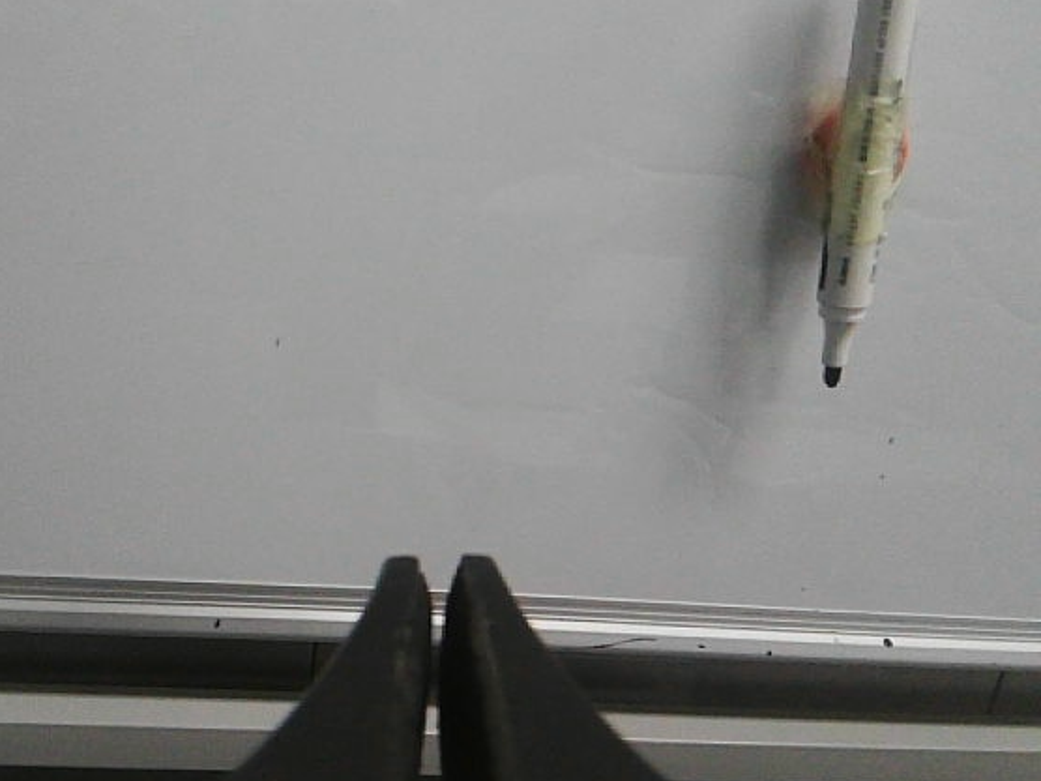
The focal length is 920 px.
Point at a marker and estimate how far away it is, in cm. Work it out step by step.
Pixel: (867, 162)
Edges: (831, 160), (900, 171)
Apparent size = √((900 − 831)² + (171 − 160)²) = 70 px
Actual size ≈ 1.8 cm
Depth = focal length × actual size ÷ apparent size = 920 × 1.8 ÷ 70 = 23.7 cm
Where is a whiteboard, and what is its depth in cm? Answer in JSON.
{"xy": [274, 265], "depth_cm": 26.7}
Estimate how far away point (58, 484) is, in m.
0.283
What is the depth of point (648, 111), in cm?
26.3
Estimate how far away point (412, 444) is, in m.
0.290
